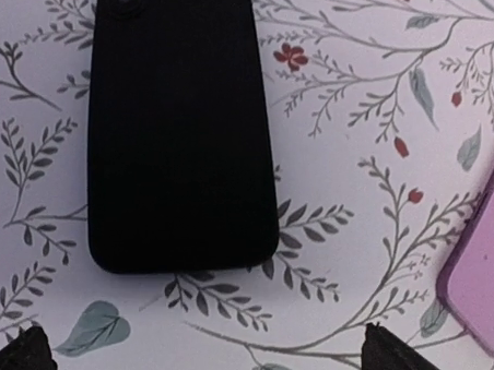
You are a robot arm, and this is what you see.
Vertically, in the tool's frame, how far is it from the tool tip's line to the phone @ (183, 201) in millimeters? A rough figure will do. Reply in plain English. -> The up/down move of the end effector in its own frame that lines it up with the phone @ (183, 201) is 15 mm up.
Camera-to-phone @ (183, 201) range in millimeters? A rough figure will do. Reply in plain English. -> Looking through the camera, the phone @ (183, 201) is about 138 mm away.
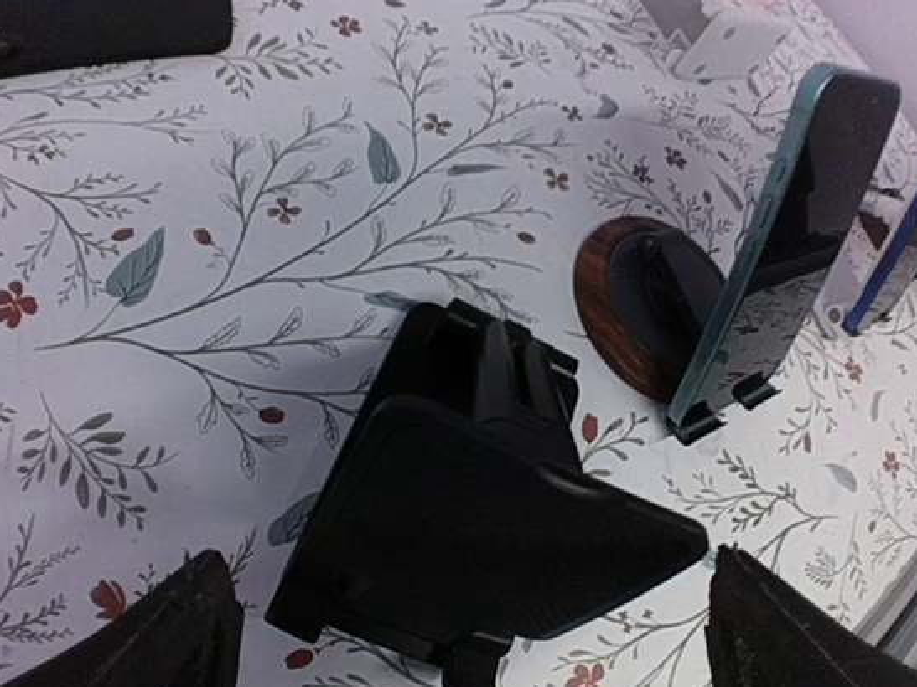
Vertically, in the tool's frame, how far is it from the tool tip's line to the blue phone @ (842, 111) in millimeters? A rough figure will do. Reply in plain English. -> The up/down move of the end effector in its own frame that lines it up with the blue phone @ (842, 111) is 78 mm up.
Camera-to-floral cloth @ (186, 245) range in millimeters? A rough figure will do. Reply in plain English. -> Looking through the camera, the floral cloth @ (186, 245) is about 190 mm away.
